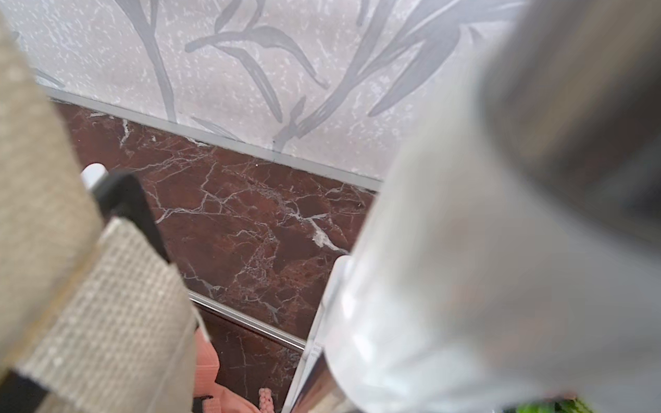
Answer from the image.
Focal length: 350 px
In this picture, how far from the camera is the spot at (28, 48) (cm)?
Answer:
56.0 cm
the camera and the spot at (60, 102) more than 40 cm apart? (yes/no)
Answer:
yes
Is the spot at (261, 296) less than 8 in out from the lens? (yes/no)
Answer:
no
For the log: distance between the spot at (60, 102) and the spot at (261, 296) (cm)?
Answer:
53.2 cm
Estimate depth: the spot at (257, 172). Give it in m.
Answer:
0.548 m
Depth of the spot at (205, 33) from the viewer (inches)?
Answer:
18.6 in
